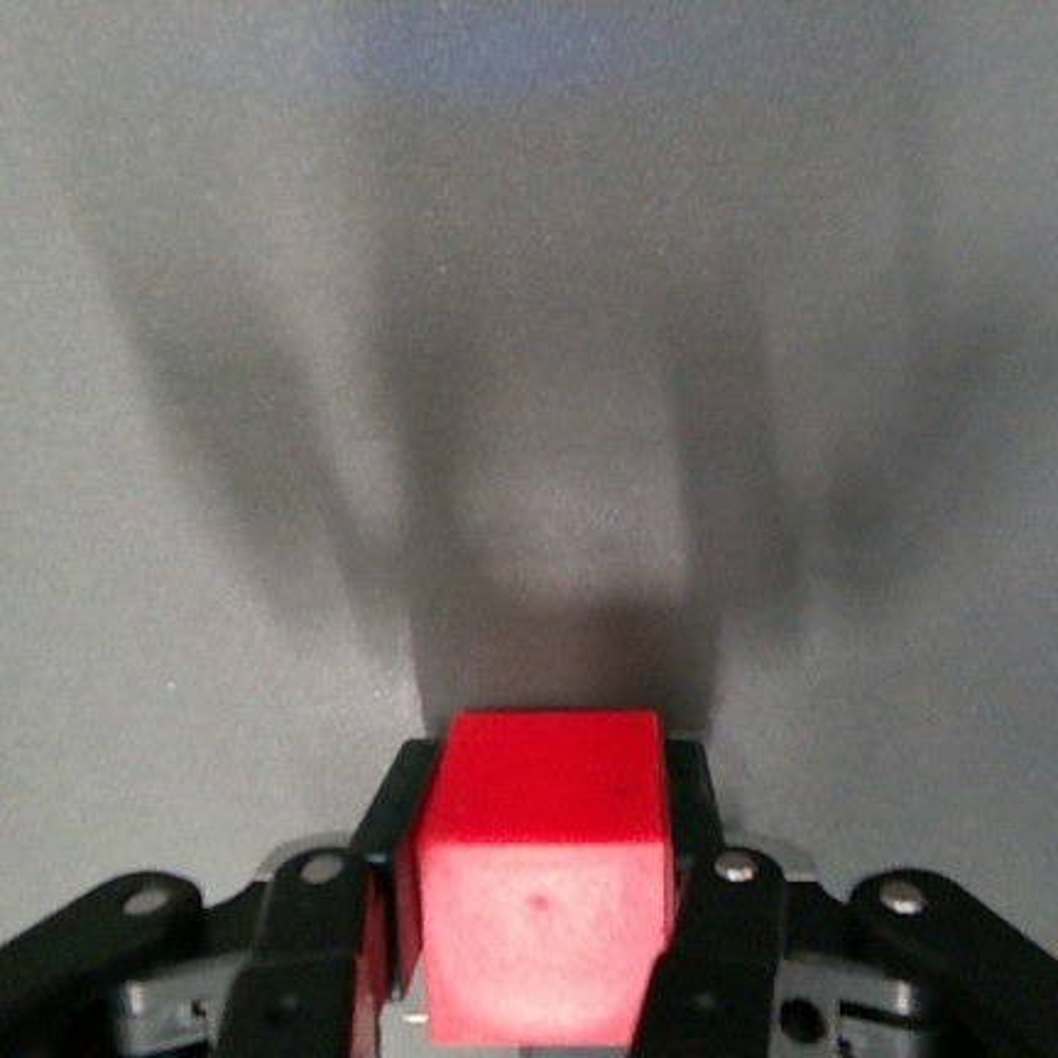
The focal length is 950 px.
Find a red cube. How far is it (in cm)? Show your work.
Position in the image: (542, 848)
Edge pixels: (420, 880), (672, 880)
Size in pixels = 672 - 420 = 252 px
Real size ≈ 3.3 cm
Depth = focal length × real size / size in pixels = 950 × 3.3 / 252 = 12.4 cm
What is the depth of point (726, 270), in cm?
13.6
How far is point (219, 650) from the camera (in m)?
0.154
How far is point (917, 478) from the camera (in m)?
0.148
